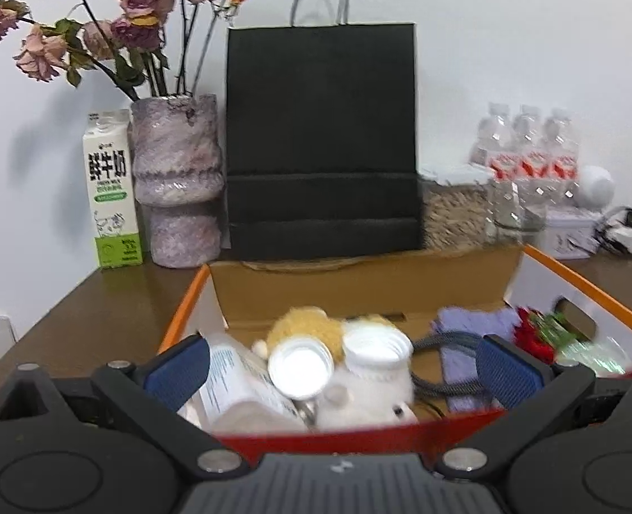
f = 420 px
What is the depth value of the jar at column 381, row 354, in centimetres? Number only.
24.1
From the box at column 600, row 303, how far is the jar at column 381, row 354, in centimetres? Number only.
19.8
If you stretched a string from pixel column 46, row 173 straight to pixel column 262, row 130, how long would it be, in centimetres? Number only.
45.1
The box at column 600, row 303 and pixel column 380, row 350: which is further from the camera?
box at column 600, row 303
What's the depth to pixel column 46, row 173, in centimetres? Number only.
65.2
the camera and pixel column 8, row 258 less than 30 cm apart? (Y/N)
N
How far back from the lens is pixel column 411, row 13, in centimetres? Number only.
57.1
